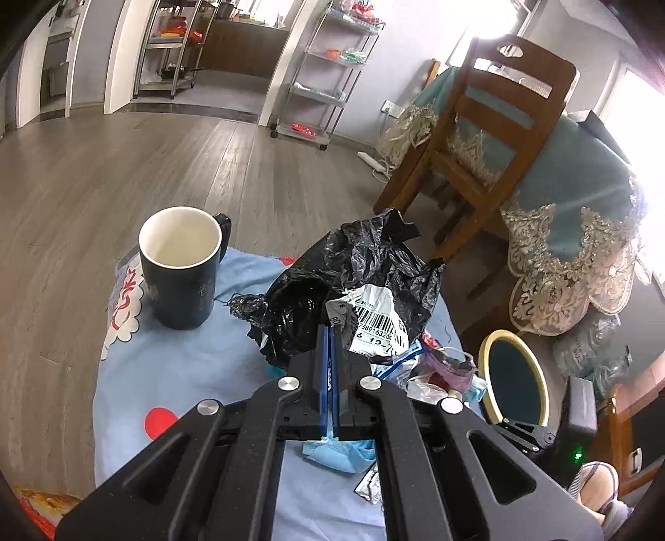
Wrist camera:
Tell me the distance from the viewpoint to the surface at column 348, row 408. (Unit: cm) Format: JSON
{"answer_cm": 7.1}

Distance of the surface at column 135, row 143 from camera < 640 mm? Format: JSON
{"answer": false}

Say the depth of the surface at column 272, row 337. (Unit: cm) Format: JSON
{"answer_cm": 13.8}

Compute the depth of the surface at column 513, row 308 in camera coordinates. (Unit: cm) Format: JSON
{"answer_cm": 48.2}

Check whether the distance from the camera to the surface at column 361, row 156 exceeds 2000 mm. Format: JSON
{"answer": false}

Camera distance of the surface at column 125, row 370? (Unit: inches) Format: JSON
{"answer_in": 7.2}

